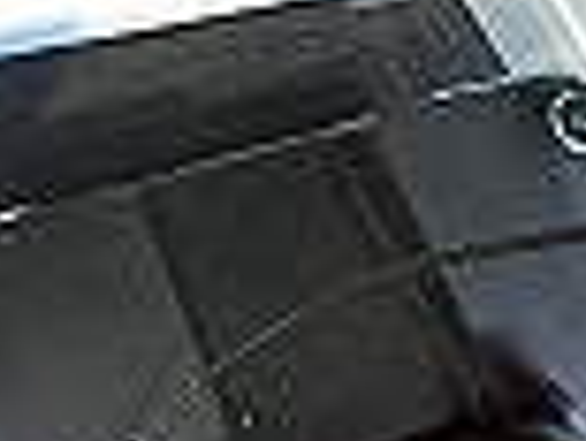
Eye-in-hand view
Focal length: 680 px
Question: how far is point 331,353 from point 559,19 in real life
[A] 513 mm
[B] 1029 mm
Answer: [A]

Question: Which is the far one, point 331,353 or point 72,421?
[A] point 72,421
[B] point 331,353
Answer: [B]

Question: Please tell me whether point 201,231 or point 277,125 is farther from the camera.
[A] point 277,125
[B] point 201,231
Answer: [A]

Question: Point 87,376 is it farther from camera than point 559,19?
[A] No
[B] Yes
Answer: [A]

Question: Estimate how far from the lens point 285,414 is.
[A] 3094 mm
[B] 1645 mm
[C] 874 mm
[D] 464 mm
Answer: [D]

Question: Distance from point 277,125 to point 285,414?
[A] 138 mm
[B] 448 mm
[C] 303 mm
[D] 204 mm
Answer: [B]

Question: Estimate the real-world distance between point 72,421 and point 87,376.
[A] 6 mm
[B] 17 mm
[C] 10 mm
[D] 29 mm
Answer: [D]

